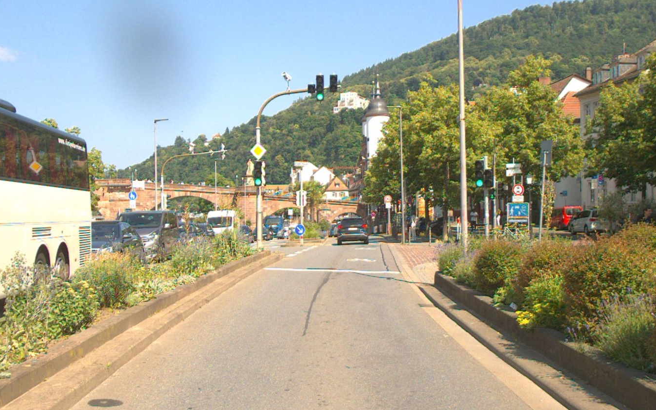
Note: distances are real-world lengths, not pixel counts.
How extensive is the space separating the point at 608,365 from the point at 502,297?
433cm

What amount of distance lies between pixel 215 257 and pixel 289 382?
10583 millimetres

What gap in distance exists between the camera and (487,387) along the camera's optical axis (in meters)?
7.19

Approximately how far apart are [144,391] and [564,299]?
4534mm

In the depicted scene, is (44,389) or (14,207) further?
(14,207)

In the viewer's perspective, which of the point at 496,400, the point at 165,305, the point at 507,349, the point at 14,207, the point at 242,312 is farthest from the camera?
the point at 14,207

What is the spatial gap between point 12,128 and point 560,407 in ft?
34.6

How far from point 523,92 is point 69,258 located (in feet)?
115

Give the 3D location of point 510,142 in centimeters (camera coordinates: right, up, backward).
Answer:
(1037, 339, -4545)

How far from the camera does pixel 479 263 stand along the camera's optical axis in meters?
12.4

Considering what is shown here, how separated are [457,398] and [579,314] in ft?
5.81

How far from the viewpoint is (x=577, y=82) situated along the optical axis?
230 feet

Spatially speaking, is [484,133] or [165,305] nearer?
[165,305]

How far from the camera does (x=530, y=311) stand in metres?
8.98

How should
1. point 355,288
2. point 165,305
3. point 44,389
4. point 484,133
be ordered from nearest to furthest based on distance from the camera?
point 44,389, point 165,305, point 355,288, point 484,133

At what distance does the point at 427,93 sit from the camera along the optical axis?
50.9 m

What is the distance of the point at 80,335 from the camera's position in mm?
8554

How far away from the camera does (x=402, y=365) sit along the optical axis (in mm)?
8261

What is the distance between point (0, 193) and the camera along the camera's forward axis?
41.1 feet

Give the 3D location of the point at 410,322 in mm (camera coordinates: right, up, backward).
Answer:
(1198, -1621, -11474)

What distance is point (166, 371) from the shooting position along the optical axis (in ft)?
25.1

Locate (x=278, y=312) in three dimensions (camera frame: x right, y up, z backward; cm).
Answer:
(-77, -158, -1212)

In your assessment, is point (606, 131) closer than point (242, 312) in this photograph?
No
